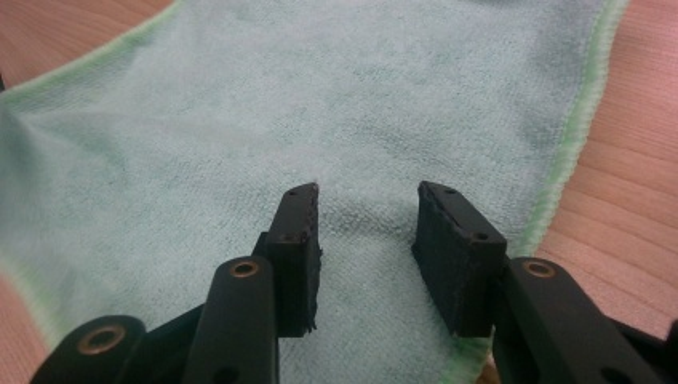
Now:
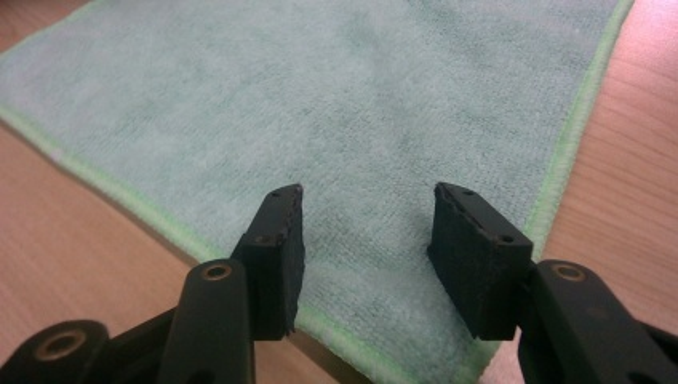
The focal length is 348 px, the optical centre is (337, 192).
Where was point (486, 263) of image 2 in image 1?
on the gripper
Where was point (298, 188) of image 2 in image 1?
on the gripper
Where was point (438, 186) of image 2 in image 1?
on the gripper
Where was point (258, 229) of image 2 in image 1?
on the gripper
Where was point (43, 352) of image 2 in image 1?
on the gripper
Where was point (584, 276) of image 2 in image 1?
on the gripper
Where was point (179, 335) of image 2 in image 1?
on the gripper
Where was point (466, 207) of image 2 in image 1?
on the gripper
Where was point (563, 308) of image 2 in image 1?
on the gripper
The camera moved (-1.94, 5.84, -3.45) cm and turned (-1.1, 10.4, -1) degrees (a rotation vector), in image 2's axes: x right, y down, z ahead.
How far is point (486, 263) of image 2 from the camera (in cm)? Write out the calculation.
Match in image 1: it moves with the camera, so can't triangulate
Depth by eye ≈ 7.0 cm
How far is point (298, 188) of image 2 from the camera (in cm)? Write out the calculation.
Match in image 1: it moves with the camera, so can't triangulate
Depth by eye ≈ 9.5 cm
